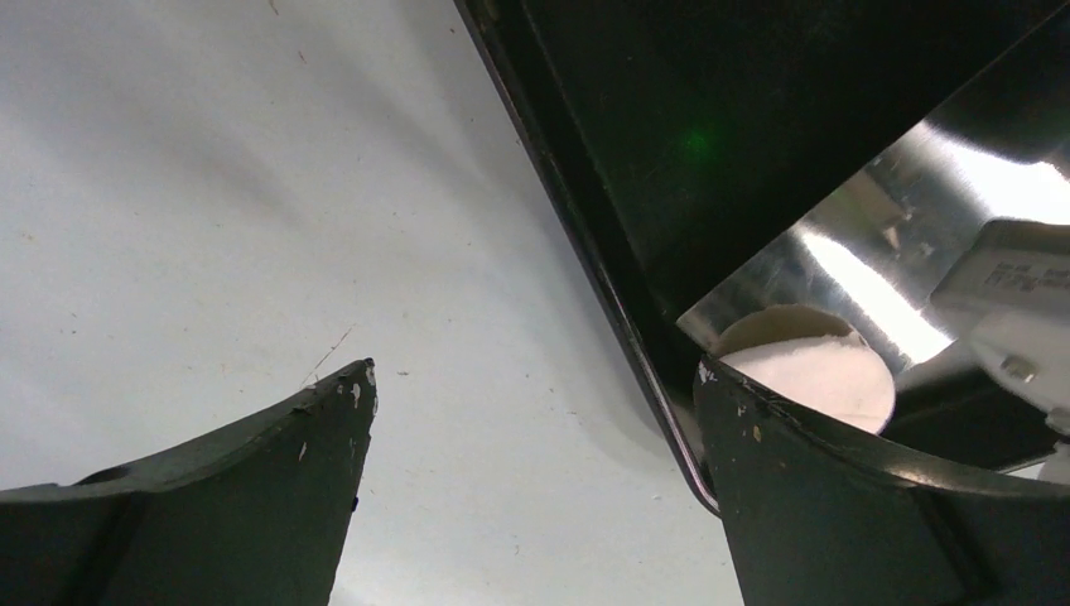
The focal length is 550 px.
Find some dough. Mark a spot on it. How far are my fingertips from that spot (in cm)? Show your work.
Where the fingertips would meet: at (533, 373), depth ≈ 14.9 cm
Dough: at (808, 366), depth ≈ 16.6 cm
Ahead = object depth - fingertip depth = 16.6 - 14.9 = 1.7 cm
Right of the fingertips ≈ 8.4 cm
Down from the fingertips ≈ 0.0 cm
Total distance = √(ahead² + right² + down²) = √(1.7² + 8.4² + 0.0²) = 8.6 cm
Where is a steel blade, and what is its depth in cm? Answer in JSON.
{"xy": [871, 253], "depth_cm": 17.1}
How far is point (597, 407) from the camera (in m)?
0.211
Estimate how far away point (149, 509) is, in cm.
6.3
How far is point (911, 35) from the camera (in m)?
0.157
